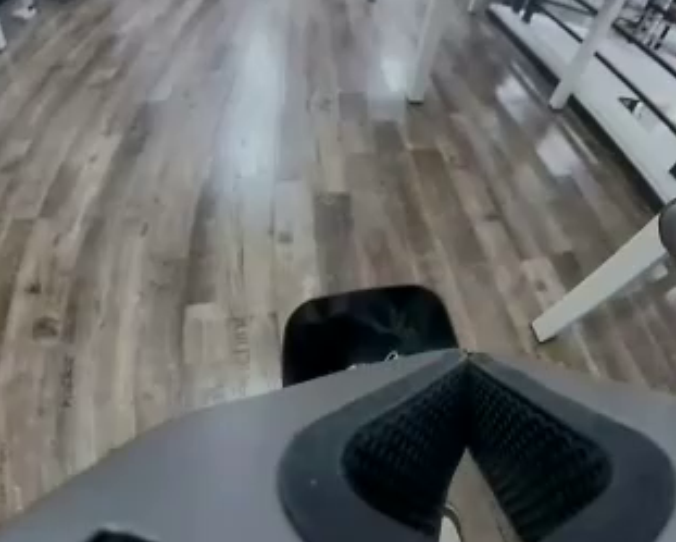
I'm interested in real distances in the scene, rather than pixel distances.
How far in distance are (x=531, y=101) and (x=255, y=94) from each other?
1137 millimetres

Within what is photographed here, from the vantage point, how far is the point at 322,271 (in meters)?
0.779

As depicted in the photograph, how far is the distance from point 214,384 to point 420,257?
20.31 inches

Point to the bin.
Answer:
[368, 331]

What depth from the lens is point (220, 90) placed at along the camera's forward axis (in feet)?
3.525

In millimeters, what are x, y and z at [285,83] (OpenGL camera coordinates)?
(-222, 645, -1100)

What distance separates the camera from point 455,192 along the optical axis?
2.892ft

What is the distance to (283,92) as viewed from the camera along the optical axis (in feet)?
3.525

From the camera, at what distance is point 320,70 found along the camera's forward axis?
114.2 cm

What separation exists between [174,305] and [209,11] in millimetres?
1470

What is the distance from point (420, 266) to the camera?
0.778 meters

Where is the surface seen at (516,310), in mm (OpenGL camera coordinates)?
(410, -110, -716)

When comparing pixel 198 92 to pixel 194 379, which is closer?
pixel 194 379

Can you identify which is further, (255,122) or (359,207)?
(255,122)

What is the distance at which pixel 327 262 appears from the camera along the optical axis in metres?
0.789

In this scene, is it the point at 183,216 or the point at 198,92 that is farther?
the point at 198,92

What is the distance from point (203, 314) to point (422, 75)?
3.148 feet

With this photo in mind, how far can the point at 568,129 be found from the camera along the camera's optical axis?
1.046 m
